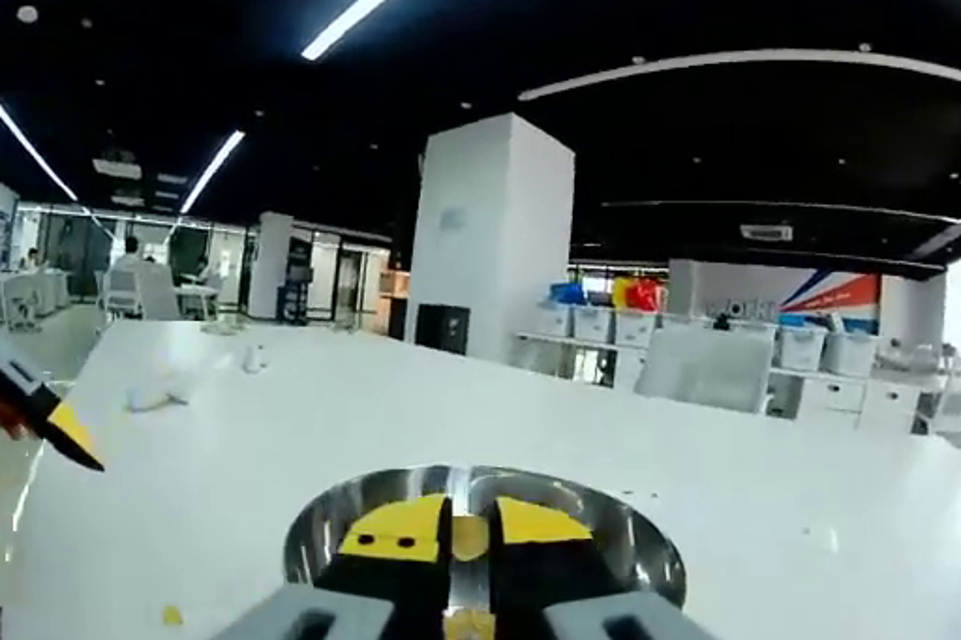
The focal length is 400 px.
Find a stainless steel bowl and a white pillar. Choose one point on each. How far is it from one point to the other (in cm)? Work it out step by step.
Stainless steel bowl: at (642, 558), depth ≈ 16.4 cm
White pillar: at (496, 188), depth ≈ 303.9 cm
Difference across the image ≈ 109.2 cm
Depth difference = 303.9 - 16.4 = 287.5 cm
Distance = √(difference across the image² + depth difference²) = √(109.2² + 287.5²) = 307.5 cm
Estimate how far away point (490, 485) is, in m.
0.25
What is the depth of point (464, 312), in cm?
299.1
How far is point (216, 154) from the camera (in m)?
4.10
